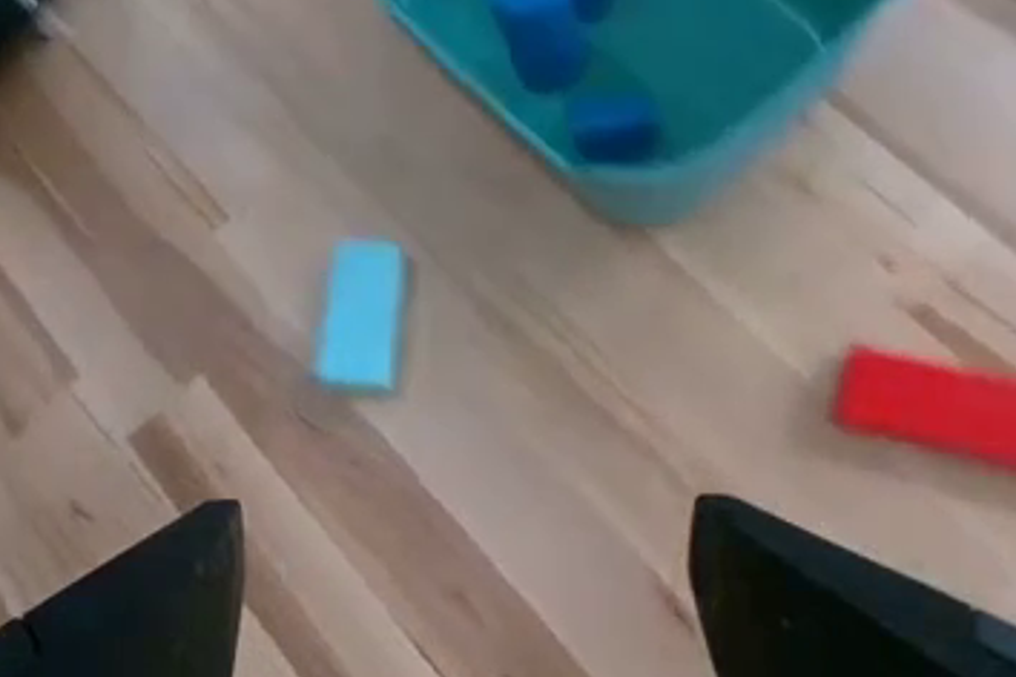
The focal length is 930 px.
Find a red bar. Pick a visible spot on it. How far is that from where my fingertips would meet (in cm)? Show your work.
Where the fingertips would meet: pixel (482, 533), depth: about 10.9 cm
Red bar: pixel (985, 417), depth: about 32.0 cm
Forward = object depth - fingertip depth = 32.0 - 10.9 = 21.1 cm
Right of the fingertips: about 19.5 cm
Down from the fingertips: about -0.4 cm
Total distance = sqrt(forward^2 + right^2 + down^2) = sqrt(21.1^2 + 19.5^2 + (-0.4)^2) = 28.7 cm
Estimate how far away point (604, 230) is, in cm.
38.4
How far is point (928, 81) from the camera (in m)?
0.365
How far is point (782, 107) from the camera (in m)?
0.303
